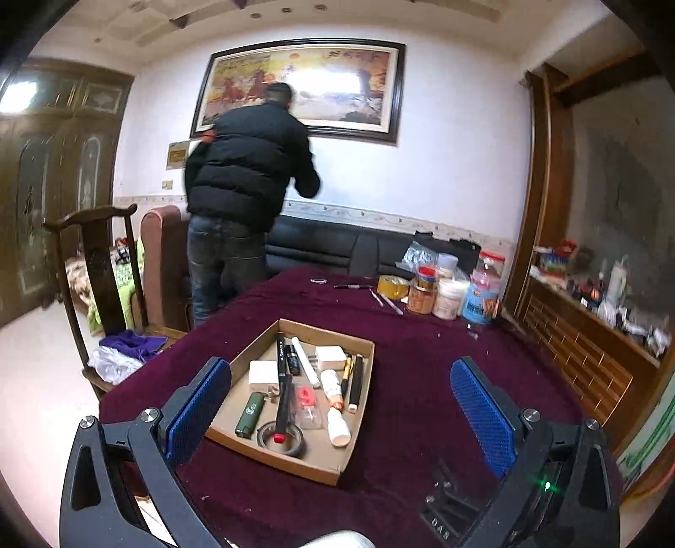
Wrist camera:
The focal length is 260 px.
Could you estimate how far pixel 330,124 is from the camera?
1.73 meters
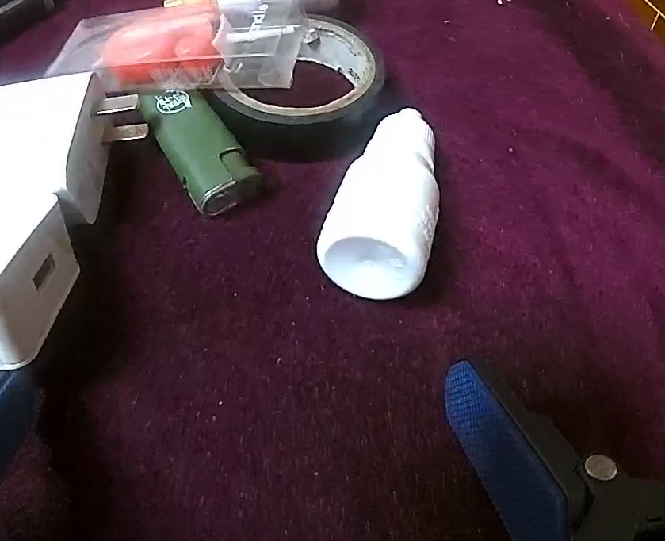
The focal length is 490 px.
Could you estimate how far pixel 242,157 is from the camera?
0.14 meters
